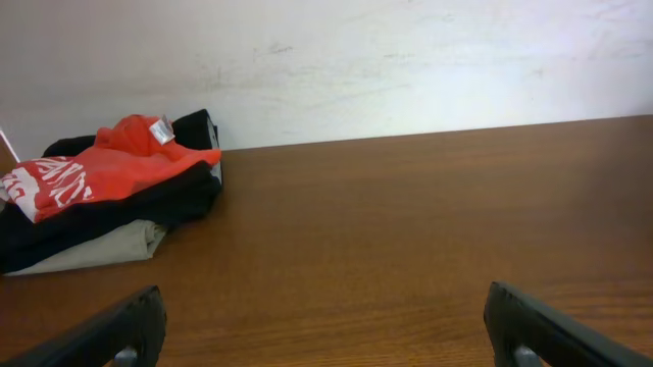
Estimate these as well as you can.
Query: please estimate depth for pixel [342, 292]
Result: Approximately 0.318 m
Query: Tell me: pixel [339, 54] or pixel [273, 243], which is nearer the camera?
Result: Pixel [273, 243]
Query: Find the distance between the red T-shirt and the camera. If something is missing from the image, reply missing.
Result: Approximately 0.409 m
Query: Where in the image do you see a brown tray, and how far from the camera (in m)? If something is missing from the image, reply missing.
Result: missing
